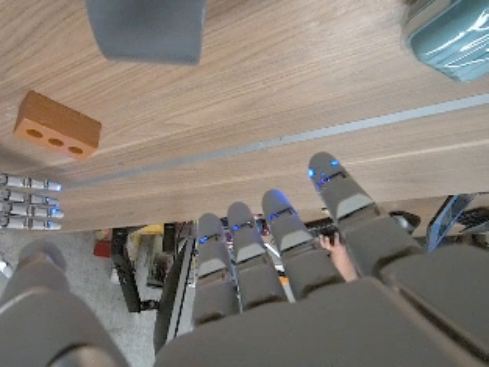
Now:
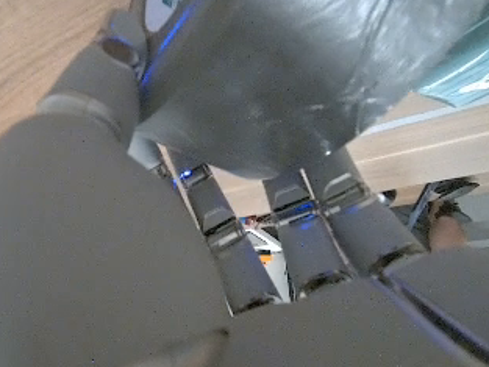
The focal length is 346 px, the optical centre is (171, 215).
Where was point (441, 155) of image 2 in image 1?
[458, 161]
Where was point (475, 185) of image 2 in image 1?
out of view
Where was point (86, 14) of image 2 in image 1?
out of view
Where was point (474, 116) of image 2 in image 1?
out of view
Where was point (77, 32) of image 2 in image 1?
out of view
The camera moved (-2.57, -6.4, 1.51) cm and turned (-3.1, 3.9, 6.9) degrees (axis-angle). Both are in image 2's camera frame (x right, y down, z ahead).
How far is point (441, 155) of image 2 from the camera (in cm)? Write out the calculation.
Match in image 1: (458, 161)
Lens distortion: small
Corrected for the turn = (458, 161) rotated by (3.1, -3.9, -6.9) degrees = (414, 113)
Parallax in y = 113 - 155 = -42 px
Pixels from centre = 113 - 215 = -102 px
Depth = (focal length · move down - pixels from centre · move ahead) / parallax = (346 · (-6.4) - (-102) · 1.51) / (-42) = (-2214.4 - (-154.02)) / (-42) = -2060.38 / (-42) = 49.1 cm
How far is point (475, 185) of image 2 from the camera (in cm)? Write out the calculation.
Match in image 1: out of view, so can't triangulate
Depth ≈ 97.9 cm
